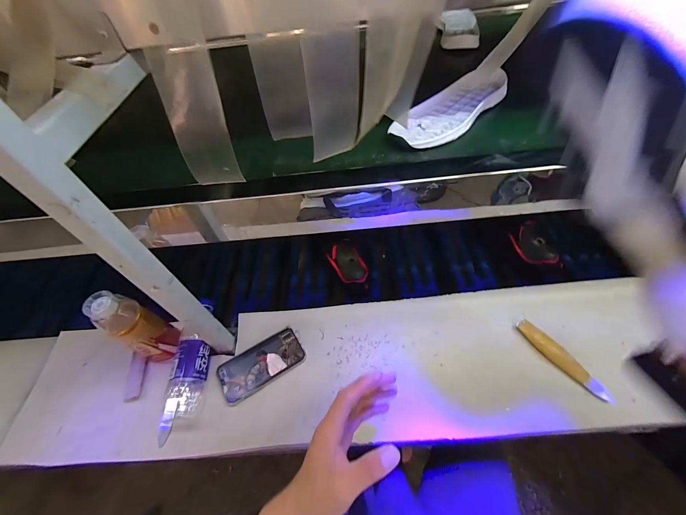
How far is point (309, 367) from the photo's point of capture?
0.557 m

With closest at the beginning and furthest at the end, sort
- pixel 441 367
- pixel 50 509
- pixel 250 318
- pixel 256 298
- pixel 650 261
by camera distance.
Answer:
pixel 650 261 → pixel 441 367 → pixel 250 318 → pixel 256 298 → pixel 50 509

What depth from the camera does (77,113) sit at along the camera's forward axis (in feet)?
0.914

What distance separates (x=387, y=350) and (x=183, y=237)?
1.641ft

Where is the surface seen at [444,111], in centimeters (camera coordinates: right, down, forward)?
(17.6, -25.3, 50.3)

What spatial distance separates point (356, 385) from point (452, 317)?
0.357 metres

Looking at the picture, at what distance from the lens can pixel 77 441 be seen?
51.8 cm

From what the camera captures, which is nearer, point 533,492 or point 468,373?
point 468,373

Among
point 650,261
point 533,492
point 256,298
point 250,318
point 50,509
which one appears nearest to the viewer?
point 650,261

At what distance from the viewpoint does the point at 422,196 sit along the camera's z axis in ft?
4.729

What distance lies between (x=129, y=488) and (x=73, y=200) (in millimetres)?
1310

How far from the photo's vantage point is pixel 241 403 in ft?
1.733

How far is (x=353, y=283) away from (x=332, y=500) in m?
0.428

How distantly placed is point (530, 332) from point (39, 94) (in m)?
0.748

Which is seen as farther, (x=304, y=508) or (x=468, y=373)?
(x=468, y=373)

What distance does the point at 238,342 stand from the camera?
0.596 m

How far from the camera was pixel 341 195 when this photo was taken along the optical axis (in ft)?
3.032

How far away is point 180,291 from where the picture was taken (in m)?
0.430

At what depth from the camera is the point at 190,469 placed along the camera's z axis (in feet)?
3.504

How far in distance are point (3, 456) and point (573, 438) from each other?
151.3 cm

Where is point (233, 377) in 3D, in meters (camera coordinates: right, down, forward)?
(-0.207, 0.227, 0.549)

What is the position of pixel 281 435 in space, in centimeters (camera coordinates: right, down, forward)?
(-10.6, 30.9, 50.1)

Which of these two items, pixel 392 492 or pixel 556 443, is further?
pixel 556 443
